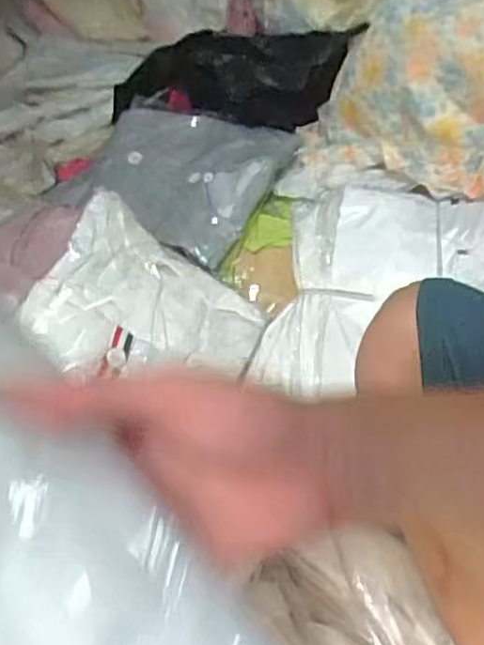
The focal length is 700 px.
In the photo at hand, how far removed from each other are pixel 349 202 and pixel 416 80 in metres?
0.126

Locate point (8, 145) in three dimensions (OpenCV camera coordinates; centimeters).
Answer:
(-29.7, -22.4, 91.2)

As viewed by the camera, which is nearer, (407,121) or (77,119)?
(407,121)

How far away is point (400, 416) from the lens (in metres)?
0.301

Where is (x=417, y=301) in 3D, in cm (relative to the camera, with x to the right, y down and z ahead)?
(12.2, -1.4, 48.8)

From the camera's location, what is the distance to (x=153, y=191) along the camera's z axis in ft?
2.592

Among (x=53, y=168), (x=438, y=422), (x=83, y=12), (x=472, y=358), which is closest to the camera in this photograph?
(x=438, y=422)

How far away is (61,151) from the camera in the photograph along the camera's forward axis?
91.8cm

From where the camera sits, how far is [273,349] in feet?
2.202

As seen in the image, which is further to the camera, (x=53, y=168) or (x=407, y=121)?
(x=53, y=168)

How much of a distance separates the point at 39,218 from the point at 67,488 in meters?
0.610

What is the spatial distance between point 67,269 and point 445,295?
320mm

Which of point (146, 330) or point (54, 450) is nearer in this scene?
point (54, 450)

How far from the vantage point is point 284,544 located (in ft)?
0.912

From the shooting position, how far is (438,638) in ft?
1.582

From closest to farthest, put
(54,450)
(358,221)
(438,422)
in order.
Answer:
1. (54,450)
2. (438,422)
3. (358,221)

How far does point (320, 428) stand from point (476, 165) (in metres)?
0.412

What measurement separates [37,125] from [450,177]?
0.591 m

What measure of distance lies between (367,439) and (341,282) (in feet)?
1.076

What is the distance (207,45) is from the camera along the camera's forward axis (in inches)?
33.39

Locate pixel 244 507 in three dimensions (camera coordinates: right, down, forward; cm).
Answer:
(0.1, 7.3, 27.3)

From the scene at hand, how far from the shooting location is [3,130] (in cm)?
93.2

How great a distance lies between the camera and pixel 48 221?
2.527ft
